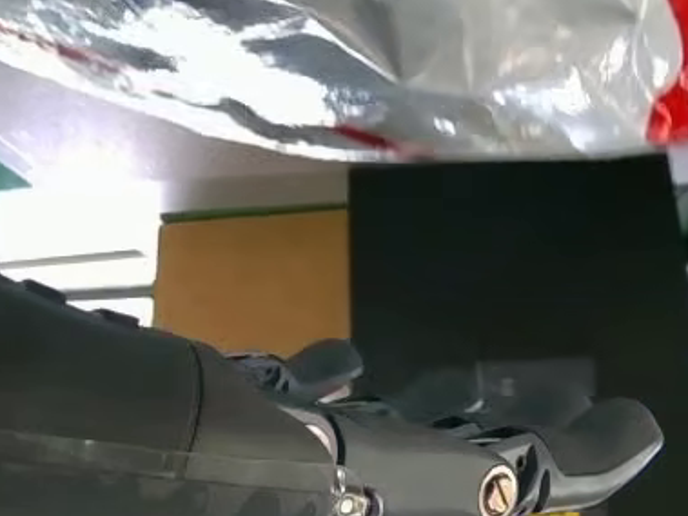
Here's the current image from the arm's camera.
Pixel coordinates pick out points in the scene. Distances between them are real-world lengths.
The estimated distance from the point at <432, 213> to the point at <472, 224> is 0.8 inches.
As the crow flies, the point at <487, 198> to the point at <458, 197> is 0.5 inches.
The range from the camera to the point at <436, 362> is 13.2 inches.
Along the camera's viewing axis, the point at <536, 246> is 13.4 inches out.
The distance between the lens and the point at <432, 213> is 14.0 inches.
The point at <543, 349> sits 12.9 inches from the camera.
